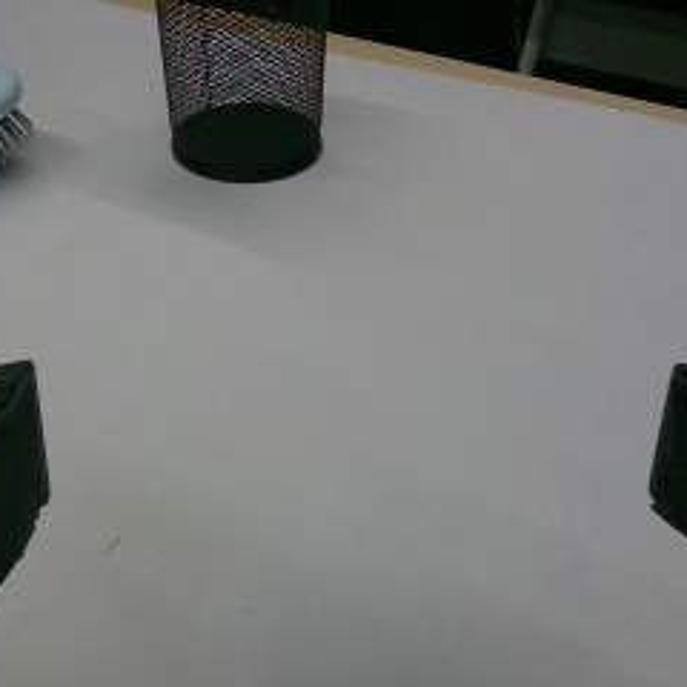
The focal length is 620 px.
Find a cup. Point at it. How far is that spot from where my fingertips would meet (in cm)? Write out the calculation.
Where the fingertips would meet: pixel (340, 378), depth ~ 11.2 cm
Cup: pixel (244, 47), depth ~ 27.3 cm
Forward = object depth - fingertip depth = 27.3 - 11.2 = 16.1 cm
Right of the fingertips ~ -2.9 cm
Down from the fingertips ~ -13.6 cm
Straight-line distance = sqrt(forward**2 + right**2 + down**2) = sqrt(16.1**2 + (-2.9)**2 + (-13.6)**2) = 21.3 cm
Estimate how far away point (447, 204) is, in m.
0.31
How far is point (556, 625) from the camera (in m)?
0.16
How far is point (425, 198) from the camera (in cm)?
31.2
